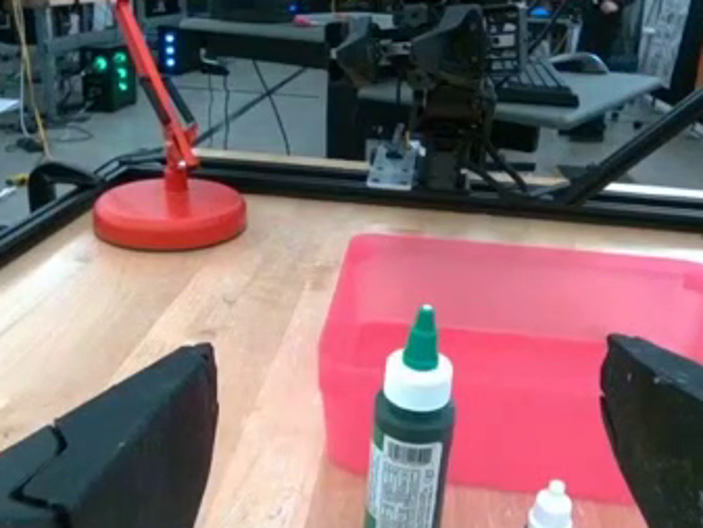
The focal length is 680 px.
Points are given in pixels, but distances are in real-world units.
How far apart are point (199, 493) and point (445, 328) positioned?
41.2 cm

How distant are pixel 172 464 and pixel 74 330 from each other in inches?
16.48

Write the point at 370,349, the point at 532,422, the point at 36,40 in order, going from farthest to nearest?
1. the point at 36,40
2. the point at 370,349
3. the point at 532,422

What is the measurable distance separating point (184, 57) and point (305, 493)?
3.954 feet

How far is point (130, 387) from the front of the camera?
87 millimetres

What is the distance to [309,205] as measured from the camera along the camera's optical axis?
0.736 meters

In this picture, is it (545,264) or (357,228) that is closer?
(545,264)

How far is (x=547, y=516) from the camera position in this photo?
0.293m

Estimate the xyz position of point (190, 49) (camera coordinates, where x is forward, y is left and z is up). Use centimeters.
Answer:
(135.8, 32.9, 44.0)

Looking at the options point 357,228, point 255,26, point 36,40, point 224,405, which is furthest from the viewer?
point 36,40

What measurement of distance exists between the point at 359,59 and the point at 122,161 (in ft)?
1.216

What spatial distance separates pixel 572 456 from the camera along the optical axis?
33.8 centimetres

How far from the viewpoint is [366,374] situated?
329 millimetres

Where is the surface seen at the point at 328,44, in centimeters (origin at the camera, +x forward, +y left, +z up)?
(61.6, 2.2, 20.3)

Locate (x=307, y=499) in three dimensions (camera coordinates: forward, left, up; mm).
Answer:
(336, 22, -116)

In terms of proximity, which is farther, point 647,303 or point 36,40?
point 36,40

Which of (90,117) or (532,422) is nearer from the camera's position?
(532,422)

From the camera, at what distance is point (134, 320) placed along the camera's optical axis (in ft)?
1.597

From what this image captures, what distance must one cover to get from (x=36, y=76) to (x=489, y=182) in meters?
3.359

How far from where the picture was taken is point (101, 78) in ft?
11.499

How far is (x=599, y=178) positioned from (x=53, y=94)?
3.246 m

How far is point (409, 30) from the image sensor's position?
0.574m

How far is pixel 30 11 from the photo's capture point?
343.8 cm
